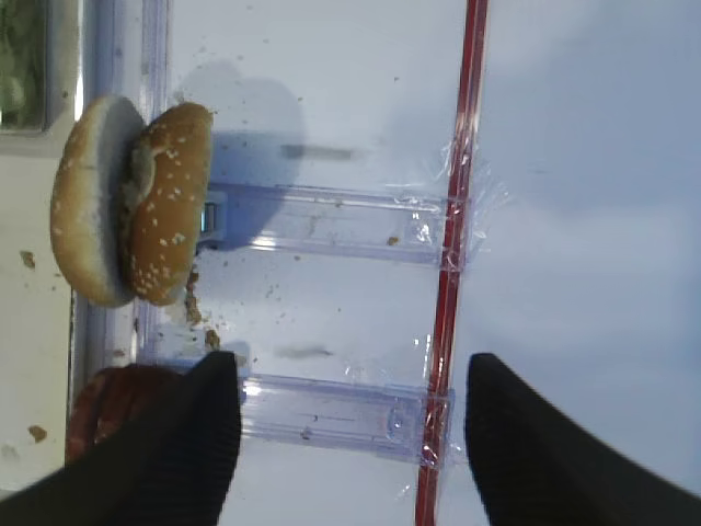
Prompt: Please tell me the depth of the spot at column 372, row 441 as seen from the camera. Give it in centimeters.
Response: 29.9 centimeters, roughly.

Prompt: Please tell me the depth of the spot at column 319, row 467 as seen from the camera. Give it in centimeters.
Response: 30.3 centimeters, roughly.

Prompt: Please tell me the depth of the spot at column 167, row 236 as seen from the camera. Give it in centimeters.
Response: 20.2 centimeters, roughly.

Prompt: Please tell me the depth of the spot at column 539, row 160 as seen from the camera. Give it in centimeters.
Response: 27.5 centimeters, roughly.

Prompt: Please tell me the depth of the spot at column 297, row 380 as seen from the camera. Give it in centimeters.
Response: 29.8 centimeters, roughly.

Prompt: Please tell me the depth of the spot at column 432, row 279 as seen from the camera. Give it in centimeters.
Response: 28.6 centimeters, roughly.

